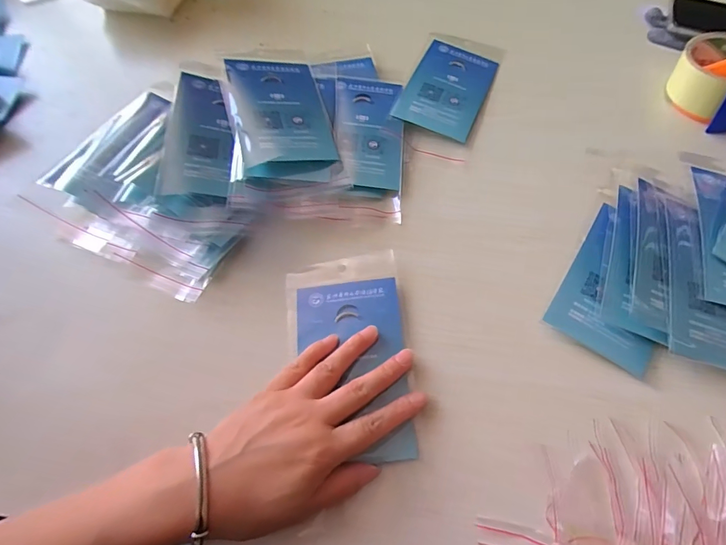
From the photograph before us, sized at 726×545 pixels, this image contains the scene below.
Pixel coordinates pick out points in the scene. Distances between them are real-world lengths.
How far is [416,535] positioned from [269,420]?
11.9 cm

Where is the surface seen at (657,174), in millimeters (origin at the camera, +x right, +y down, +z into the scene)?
(270, -90, 346)

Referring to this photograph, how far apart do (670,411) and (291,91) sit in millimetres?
422

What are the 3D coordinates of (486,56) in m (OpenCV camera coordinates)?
(0.145, -0.252, 0.464)

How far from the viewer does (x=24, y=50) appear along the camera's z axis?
0.558 m

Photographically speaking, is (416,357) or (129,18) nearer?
(416,357)

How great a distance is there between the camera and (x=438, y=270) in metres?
0.339

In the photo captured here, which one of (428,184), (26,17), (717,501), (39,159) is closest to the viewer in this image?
(717,501)

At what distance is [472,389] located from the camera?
0.289 m

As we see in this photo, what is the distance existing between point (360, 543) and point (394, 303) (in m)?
0.163

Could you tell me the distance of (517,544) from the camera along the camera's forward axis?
0.247m

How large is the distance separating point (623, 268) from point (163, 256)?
0.360m

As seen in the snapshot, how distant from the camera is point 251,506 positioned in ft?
0.792

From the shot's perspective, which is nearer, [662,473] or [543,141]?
[662,473]

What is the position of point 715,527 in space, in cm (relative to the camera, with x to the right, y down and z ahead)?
(22.0, 16.0, 23.2)

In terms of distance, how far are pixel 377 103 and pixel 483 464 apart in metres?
0.345

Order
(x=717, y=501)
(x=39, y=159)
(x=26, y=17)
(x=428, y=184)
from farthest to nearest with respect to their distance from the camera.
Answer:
(x=26, y=17) > (x=39, y=159) > (x=428, y=184) > (x=717, y=501)

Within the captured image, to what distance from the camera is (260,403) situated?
0.919ft

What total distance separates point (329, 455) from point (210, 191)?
0.241 m

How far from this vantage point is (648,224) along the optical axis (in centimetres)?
30.8

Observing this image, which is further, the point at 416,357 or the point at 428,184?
the point at 428,184

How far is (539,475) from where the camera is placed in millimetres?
260

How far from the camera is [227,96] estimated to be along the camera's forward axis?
0.394 m
